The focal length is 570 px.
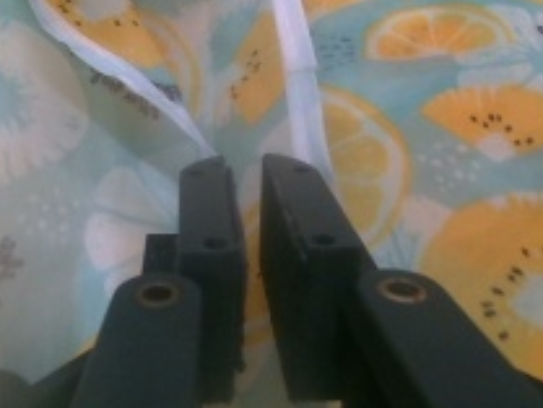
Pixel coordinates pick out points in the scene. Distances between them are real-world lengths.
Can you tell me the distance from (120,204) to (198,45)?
0.06 meters

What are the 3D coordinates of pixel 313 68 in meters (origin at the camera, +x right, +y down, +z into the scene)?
(0.009, -0.032, 0.133)

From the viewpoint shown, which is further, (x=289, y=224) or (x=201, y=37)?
(x=201, y=37)

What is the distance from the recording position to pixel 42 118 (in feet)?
0.40

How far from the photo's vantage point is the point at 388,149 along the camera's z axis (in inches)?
5.21

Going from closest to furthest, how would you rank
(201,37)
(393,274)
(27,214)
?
(393,274), (27,214), (201,37)

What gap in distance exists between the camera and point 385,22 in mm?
150

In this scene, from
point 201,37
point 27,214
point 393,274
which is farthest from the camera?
point 201,37

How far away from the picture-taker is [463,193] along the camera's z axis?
0.13 m

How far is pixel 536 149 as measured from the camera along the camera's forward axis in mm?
131

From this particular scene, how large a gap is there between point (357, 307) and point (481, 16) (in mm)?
107

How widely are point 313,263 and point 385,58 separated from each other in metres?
0.08

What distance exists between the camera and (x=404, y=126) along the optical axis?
13.5 cm

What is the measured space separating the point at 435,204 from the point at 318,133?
0.096 feet

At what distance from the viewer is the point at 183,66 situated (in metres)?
0.14

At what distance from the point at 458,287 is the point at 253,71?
64mm

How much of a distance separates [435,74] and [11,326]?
0.11m

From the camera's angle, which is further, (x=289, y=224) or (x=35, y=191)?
(x=35, y=191)

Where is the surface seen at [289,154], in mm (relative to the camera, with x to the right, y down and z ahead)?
(3, -10, 111)

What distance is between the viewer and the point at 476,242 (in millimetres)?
122

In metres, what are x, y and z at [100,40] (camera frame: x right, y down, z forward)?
(-0.040, -0.038, 0.126)

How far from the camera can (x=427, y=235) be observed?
123 millimetres

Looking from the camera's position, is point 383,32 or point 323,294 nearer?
point 323,294
